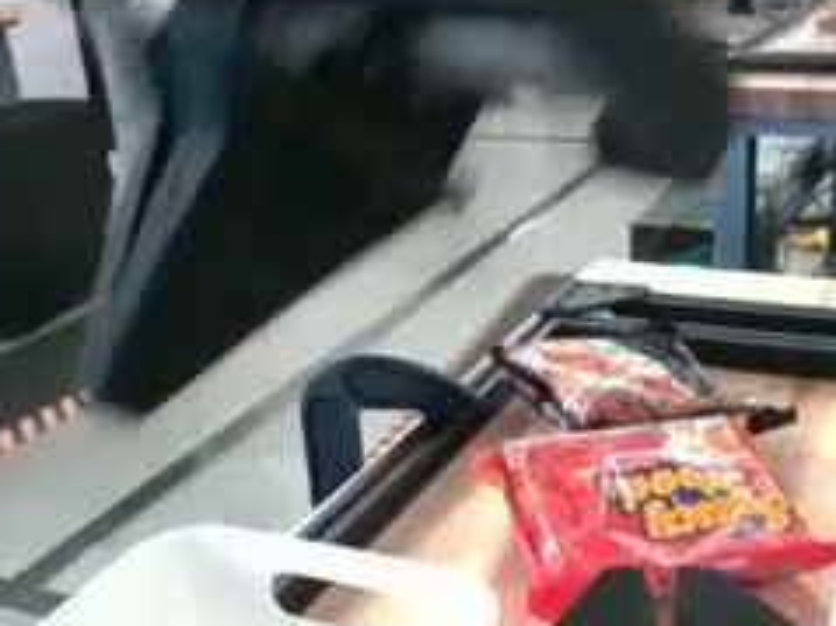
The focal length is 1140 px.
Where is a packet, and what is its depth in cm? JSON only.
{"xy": [655, 498], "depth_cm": 50.3}
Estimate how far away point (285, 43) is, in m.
0.189
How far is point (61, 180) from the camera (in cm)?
331.8
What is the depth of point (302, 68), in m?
0.189
